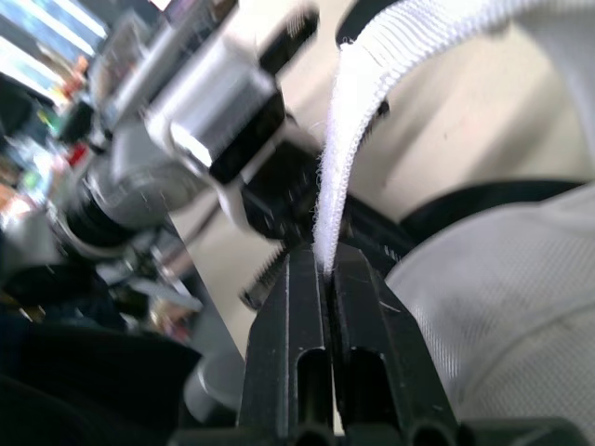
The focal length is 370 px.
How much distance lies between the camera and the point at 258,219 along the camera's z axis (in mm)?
177

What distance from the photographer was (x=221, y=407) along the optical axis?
14.64 inches

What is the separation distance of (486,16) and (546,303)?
0.068 m

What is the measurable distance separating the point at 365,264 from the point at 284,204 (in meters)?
0.088

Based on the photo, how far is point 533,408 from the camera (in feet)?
0.260

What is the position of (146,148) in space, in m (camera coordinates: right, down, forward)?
(-0.099, -0.051, 0.234)

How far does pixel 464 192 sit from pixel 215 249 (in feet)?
0.720

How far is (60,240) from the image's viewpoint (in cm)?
27.8

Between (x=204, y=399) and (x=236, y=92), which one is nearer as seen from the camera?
(x=236, y=92)

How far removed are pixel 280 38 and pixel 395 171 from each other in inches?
4.53

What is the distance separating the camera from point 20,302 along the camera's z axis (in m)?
0.292

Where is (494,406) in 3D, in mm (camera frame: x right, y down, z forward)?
(46, 42, 85)

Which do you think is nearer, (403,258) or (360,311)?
(360,311)

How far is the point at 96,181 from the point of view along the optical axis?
0.247 m

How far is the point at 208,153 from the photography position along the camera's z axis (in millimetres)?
129

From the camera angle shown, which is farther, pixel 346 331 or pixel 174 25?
pixel 174 25

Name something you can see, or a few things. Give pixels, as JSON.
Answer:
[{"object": "white strap", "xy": [338, 160]}]

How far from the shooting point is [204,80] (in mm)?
125
